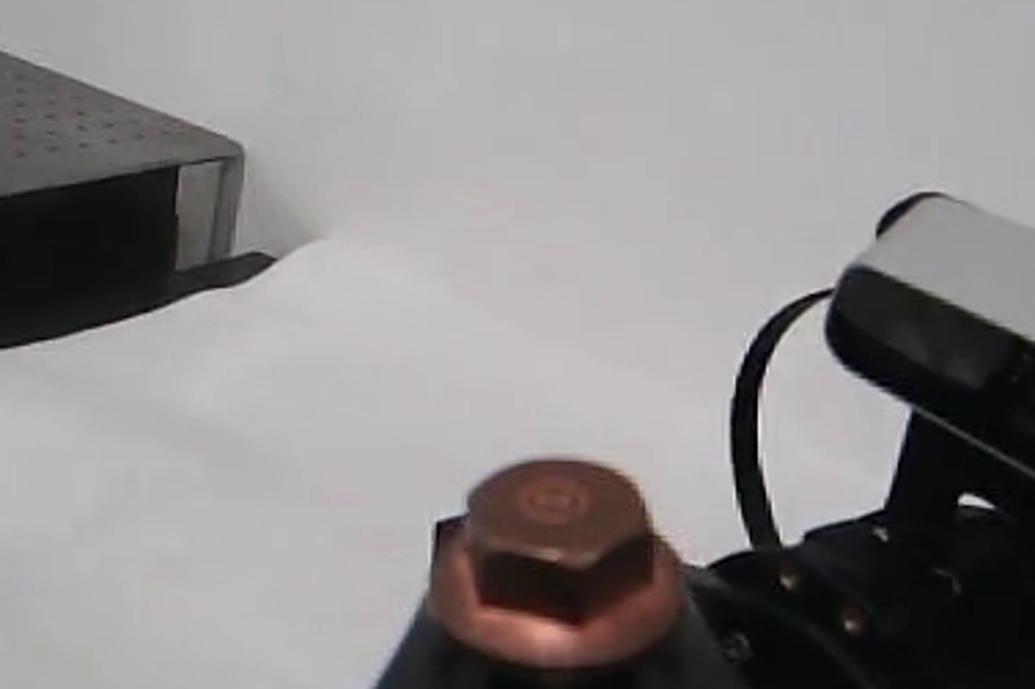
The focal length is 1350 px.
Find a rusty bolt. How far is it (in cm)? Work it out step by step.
Position in the image: (555, 575)
Edge pixels: (435, 564), (676, 564)
Size in pixels = 676 - 435 = 241 px
Physical size ≈ 1.9 cm
Depth = focal length × physical size / size in pixels = 1350 × 1.9 / 241 = 10.6 cm
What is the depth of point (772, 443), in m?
0.777
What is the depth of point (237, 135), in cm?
90.9
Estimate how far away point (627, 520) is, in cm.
10.3
